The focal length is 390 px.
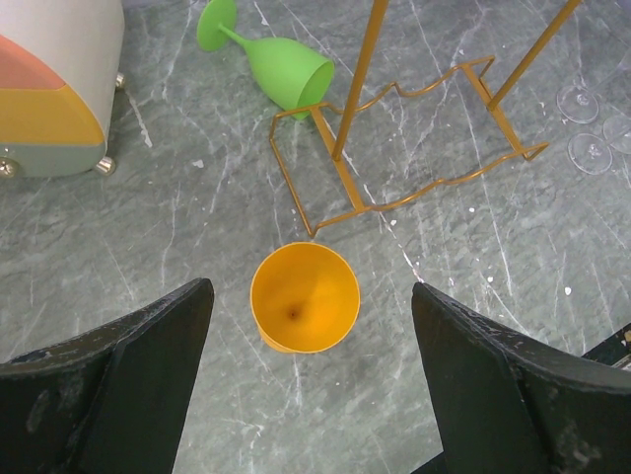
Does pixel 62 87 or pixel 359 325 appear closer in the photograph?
pixel 62 87

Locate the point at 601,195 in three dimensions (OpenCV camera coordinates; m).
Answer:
(0.412, -0.064, 0.547)

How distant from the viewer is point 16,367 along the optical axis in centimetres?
6.7

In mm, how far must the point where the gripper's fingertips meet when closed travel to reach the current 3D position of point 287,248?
154

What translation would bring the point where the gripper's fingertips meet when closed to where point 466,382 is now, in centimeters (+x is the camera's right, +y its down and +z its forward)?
(3.7, 1.7, -5.2)

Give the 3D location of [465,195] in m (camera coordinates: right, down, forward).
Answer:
(0.205, -0.060, 0.521)

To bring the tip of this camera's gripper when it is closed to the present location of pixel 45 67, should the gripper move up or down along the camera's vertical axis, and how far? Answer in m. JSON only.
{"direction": "up", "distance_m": 0.150}

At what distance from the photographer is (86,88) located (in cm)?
33.7

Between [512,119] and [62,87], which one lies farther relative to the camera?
[512,119]

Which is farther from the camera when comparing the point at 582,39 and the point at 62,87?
the point at 582,39

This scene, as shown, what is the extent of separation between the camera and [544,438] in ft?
0.213

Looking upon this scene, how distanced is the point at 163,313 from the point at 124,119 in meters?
0.474

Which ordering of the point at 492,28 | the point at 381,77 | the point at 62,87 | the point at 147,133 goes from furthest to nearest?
the point at 492,28
the point at 381,77
the point at 147,133
the point at 62,87

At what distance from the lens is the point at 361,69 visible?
0.325 meters

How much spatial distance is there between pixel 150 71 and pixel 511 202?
52.5 cm

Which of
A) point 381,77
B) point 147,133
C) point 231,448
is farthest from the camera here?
point 381,77

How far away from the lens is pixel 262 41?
48.5 cm

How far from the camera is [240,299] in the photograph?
445mm

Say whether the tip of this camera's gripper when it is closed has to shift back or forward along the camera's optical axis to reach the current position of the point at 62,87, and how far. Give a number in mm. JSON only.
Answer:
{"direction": "forward", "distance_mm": 160}

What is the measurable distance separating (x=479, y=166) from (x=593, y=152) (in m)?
0.188

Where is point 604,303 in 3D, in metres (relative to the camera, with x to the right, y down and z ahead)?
(0.378, 0.083, 0.496)

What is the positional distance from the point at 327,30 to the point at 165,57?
0.241 metres

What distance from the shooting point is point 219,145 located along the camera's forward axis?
1.644 feet

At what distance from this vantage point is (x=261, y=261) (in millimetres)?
462

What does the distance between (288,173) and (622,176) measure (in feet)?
1.609

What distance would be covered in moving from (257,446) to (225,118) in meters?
0.398

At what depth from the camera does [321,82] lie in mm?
515
